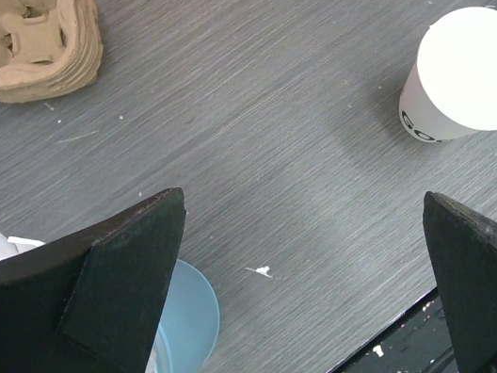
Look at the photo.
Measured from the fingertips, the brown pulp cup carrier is 13.1 inches away.
